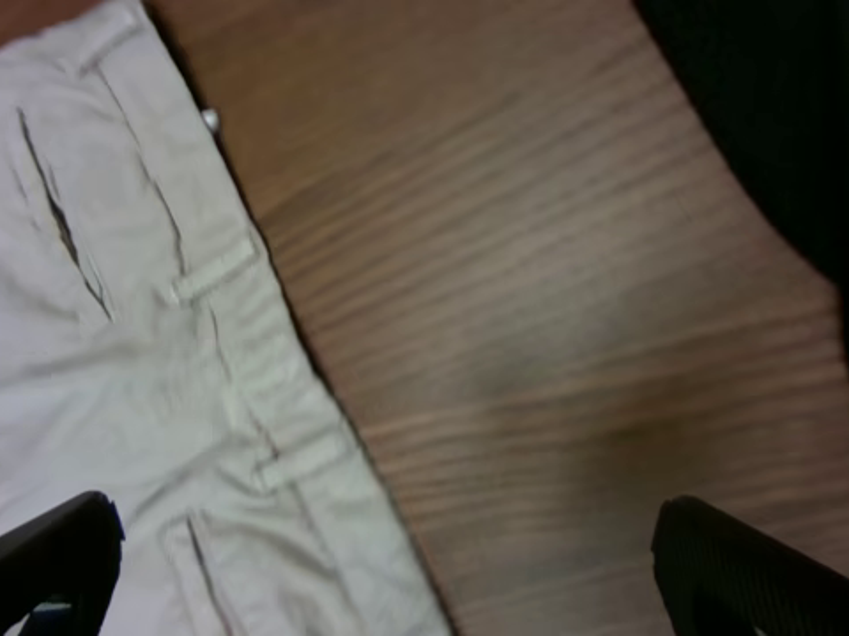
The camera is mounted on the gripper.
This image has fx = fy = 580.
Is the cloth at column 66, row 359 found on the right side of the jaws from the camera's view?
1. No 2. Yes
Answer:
1
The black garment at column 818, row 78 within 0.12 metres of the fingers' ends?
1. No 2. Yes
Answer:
1
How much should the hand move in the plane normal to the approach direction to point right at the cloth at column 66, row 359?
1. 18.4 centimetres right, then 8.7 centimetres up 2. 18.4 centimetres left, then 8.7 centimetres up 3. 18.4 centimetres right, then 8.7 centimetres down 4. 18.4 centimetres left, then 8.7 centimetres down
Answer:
4
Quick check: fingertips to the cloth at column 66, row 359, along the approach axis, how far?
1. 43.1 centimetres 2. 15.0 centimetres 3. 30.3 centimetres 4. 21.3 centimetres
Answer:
4
